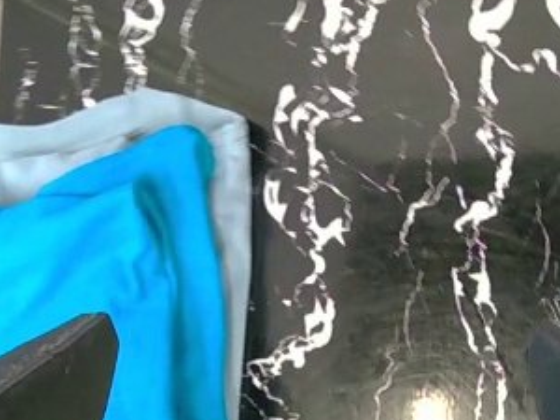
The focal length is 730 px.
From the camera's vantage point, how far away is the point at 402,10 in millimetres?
401

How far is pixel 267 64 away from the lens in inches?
17.01

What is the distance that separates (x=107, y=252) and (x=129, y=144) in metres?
0.075

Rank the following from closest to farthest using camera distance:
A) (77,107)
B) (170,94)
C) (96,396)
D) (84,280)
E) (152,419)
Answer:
(96,396) < (152,419) < (84,280) < (170,94) < (77,107)

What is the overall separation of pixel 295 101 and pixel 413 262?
11.5 centimetres

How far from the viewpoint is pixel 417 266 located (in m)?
0.382

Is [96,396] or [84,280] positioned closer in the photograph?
[96,396]

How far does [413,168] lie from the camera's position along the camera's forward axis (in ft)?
1.276

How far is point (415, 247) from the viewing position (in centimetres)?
38.3

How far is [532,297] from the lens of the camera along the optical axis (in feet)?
1.166

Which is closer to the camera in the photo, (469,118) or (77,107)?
(469,118)

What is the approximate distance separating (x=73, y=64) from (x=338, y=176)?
0.203m

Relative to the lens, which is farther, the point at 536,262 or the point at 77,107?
the point at 77,107

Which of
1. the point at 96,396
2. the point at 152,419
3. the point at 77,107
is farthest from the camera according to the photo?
the point at 77,107

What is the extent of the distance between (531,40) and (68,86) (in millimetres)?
293

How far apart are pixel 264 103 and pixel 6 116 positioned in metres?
0.193

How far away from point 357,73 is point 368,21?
30mm

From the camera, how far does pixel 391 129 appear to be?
1.300 ft

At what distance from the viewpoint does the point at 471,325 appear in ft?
1.203

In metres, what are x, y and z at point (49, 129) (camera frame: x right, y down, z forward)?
(-0.147, -0.051, 0.481)

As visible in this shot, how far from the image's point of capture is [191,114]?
43.0 cm

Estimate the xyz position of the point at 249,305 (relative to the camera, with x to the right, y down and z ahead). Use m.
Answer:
(-0.017, 0.055, 0.419)

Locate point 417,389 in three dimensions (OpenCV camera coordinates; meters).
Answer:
(0.072, 0.094, 0.374)
